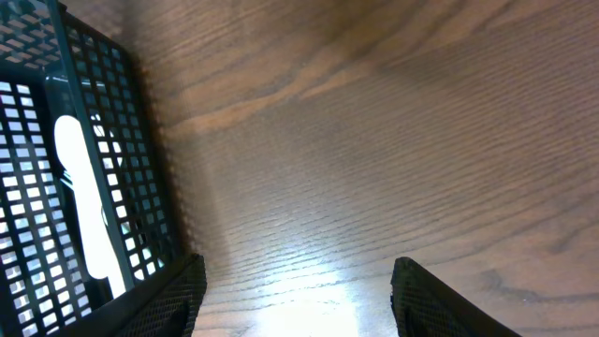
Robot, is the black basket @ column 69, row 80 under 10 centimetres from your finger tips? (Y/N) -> N
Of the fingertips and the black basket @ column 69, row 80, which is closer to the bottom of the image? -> the fingertips
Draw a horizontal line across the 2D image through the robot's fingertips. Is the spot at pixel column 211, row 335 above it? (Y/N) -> N
